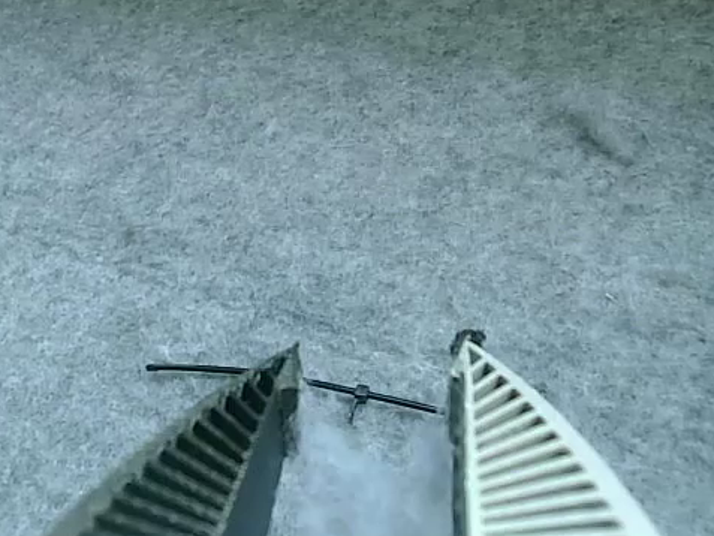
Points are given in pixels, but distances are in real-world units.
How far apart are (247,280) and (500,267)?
9.1cm

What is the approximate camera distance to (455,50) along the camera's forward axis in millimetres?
293

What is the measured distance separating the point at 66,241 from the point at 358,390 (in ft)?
0.45

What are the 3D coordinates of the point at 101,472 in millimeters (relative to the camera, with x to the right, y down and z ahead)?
(-84, 67, 218)

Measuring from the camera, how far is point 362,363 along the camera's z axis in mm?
227

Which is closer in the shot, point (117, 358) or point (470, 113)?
point (117, 358)

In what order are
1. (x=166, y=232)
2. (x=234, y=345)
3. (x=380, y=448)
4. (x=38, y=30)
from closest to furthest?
1. (x=380, y=448)
2. (x=234, y=345)
3. (x=166, y=232)
4. (x=38, y=30)

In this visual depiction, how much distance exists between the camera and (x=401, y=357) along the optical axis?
8.91 inches

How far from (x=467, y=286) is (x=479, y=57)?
4.31 inches

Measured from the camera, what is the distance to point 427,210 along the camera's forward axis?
0.25 meters

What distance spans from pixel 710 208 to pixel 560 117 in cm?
6.3

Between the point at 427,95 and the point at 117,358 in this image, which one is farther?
the point at 427,95

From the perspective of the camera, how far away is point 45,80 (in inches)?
12.40

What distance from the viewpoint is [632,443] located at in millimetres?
205

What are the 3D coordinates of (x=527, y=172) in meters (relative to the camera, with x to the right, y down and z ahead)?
(0.064, -0.036, 0.258)

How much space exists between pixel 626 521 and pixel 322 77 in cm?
24.3

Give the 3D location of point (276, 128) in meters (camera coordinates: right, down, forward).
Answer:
(-0.034, -0.059, 0.283)

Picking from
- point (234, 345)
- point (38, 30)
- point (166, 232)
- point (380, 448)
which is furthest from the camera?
point (38, 30)

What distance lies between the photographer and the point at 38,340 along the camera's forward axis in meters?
0.24

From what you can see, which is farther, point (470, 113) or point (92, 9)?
point (92, 9)

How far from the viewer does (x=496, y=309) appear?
231 mm

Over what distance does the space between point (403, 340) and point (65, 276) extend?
0.440 feet

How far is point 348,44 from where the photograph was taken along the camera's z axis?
0.30 meters
